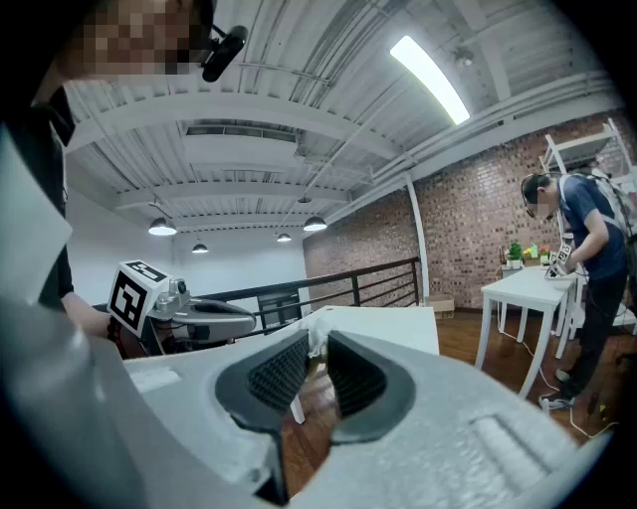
the spot at pixel 389,337 vs the tissue at 316,331 farther - the spot at pixel 389,337
the spot at pixel 453,275 range from camera - 1.94 metres
the spot at pixel 441,276 depth from viewpoint - 2.12 metres
range to the spot at pixel 245,275 - 5.43 metres
